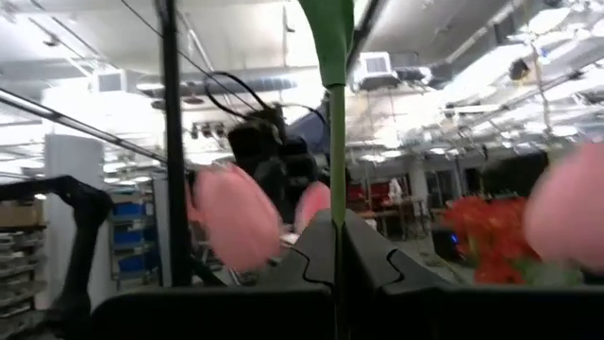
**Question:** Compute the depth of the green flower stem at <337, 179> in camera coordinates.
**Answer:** about 0.10 meters

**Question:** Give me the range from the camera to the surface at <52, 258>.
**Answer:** about 3.44 meters

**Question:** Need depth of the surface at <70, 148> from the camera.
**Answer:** about 3.79 meters

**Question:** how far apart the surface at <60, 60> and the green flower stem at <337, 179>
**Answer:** about 4.32 meters

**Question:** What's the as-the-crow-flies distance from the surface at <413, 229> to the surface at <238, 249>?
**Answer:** about 5.50 meters

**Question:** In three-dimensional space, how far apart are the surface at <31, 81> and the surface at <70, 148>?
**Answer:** about 0.86 meters

